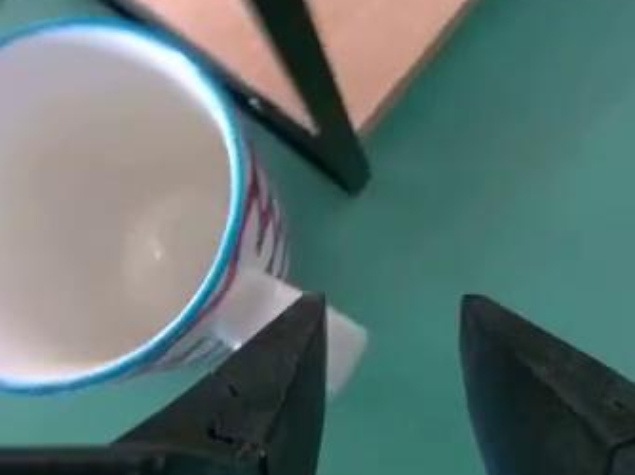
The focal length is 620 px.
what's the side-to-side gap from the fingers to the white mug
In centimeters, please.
9.4 to the left
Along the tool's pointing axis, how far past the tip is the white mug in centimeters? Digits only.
9.0
